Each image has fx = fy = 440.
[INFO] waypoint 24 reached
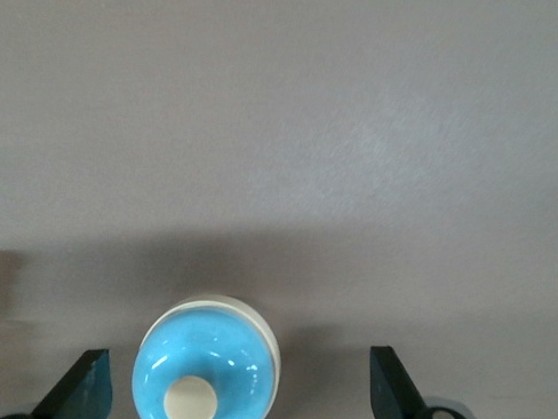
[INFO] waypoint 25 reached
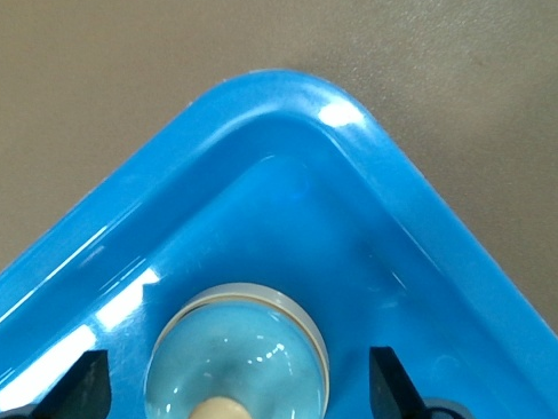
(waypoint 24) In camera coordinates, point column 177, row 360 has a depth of 17.2 cm.
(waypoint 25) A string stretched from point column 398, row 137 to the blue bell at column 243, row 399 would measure 10.3 cm.
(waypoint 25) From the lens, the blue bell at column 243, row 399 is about 13.2 cm away.
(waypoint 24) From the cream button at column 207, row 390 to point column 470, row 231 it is 13.2 cm.
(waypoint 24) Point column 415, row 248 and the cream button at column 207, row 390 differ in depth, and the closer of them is the cream button at column 207, row 390.
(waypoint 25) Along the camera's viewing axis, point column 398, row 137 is 16.1 cm out.
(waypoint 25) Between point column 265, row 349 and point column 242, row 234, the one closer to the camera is point column 265, row 349.
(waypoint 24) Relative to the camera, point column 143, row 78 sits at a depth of 20.5 cm.
